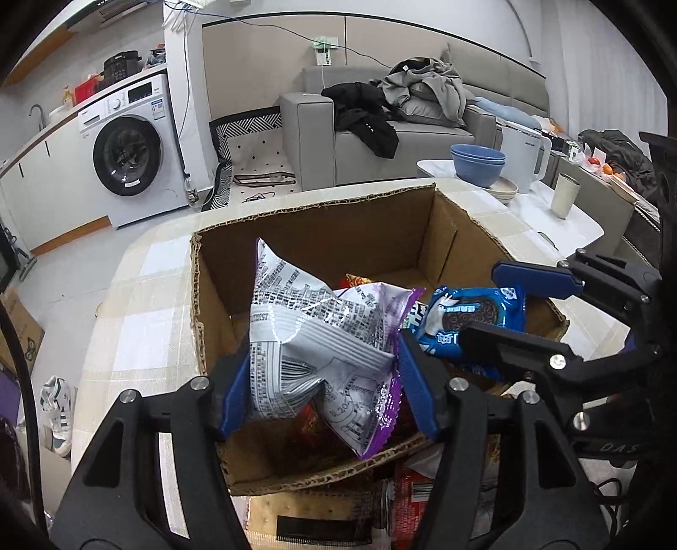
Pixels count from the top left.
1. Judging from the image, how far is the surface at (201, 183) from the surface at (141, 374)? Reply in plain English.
The distance separating the surface at (201, 183) and the surface at (141, 374) is roughly 167.7 centimetres.
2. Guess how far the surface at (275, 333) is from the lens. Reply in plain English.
In camera coordinates, the surface at (275, 333) has a depth of 9.3 centimetres.
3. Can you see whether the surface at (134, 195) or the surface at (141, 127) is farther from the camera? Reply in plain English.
From the camera's viewpoint, the farther of the surface at (134, 195) and the surface at (141, 127) is the surface at (134, 195).
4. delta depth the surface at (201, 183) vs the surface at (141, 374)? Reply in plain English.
Taking the surface at (141, 374) as the reference, the surface at (201, 183) is farther away by 136.6 centimetres.
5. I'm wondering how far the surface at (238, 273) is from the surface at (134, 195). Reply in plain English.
The real-world distance between the surface at (134, 195) and the surface at (238, 273) is approximately 174.0 centimetres.
